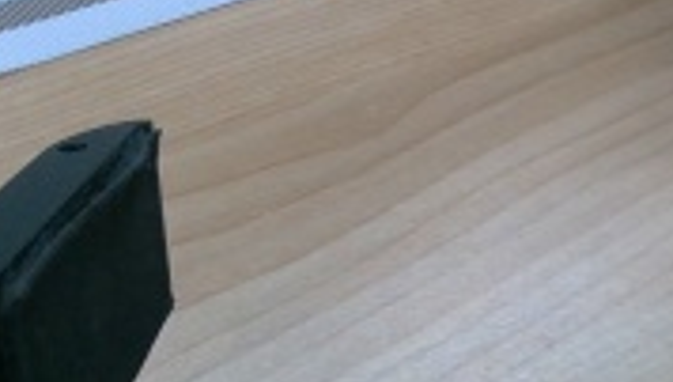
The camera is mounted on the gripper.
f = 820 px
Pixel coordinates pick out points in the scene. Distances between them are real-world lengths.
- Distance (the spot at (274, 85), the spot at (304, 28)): 2 centimetres.
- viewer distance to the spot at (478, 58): 21 centimetres.
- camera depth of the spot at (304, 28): 22 centimetres.
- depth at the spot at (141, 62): 21 centimetres.
